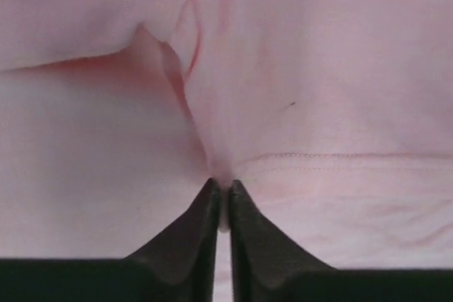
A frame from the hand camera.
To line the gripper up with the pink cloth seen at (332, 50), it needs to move 4cm right.
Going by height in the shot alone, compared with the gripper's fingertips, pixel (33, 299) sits lower.
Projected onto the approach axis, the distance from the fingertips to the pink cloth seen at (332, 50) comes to 4cm.
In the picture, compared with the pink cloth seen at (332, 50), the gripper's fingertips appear lower.
